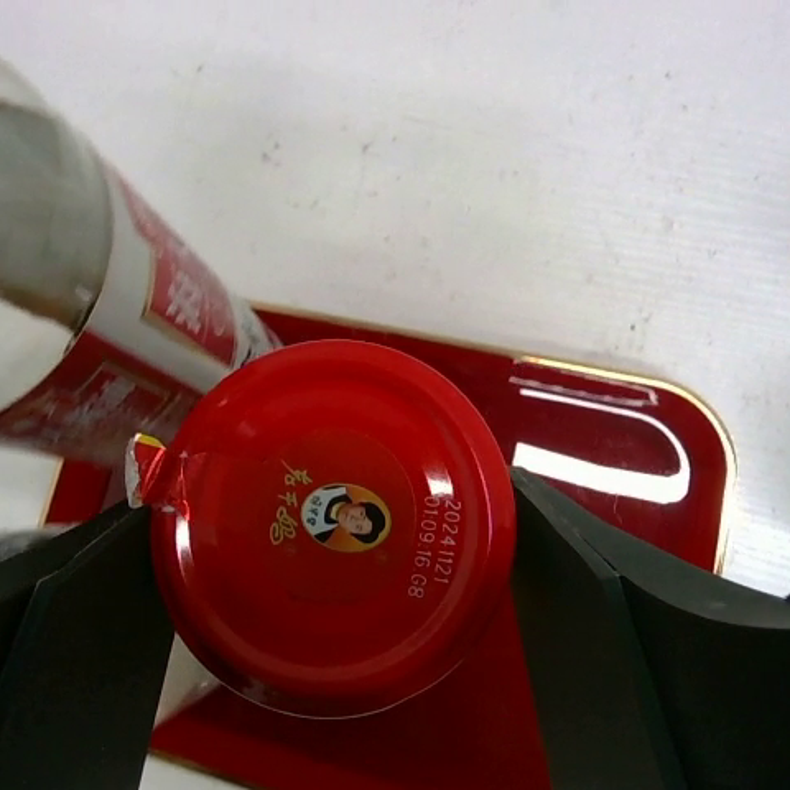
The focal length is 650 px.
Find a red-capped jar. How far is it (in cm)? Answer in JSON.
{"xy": [329, 492], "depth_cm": 10.8}
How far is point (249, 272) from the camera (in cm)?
27.8
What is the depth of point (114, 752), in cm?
10.2
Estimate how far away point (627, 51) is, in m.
0.27
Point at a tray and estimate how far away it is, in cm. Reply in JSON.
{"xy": [626, 443], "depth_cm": 24.0}
